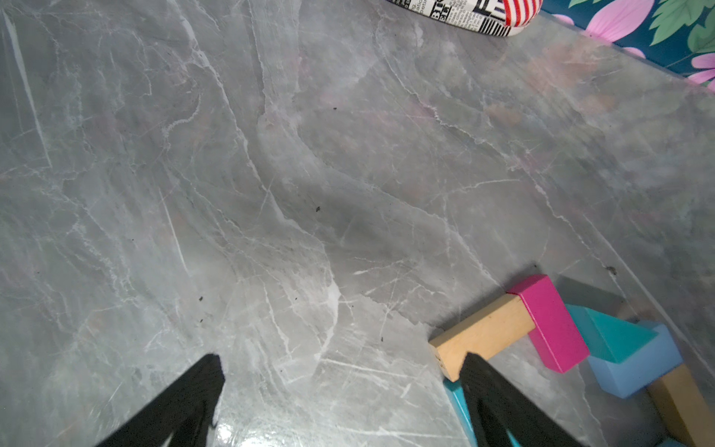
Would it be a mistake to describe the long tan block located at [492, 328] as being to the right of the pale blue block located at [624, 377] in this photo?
yes
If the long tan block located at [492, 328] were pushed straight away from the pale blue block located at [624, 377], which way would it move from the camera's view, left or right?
left
